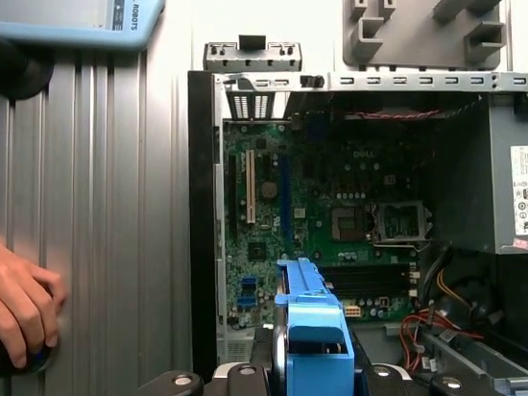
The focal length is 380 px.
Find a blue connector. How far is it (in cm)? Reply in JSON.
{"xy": [319, 375], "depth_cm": 11.4}
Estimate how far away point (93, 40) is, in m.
0.436
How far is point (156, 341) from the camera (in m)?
0.462
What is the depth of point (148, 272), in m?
0.464
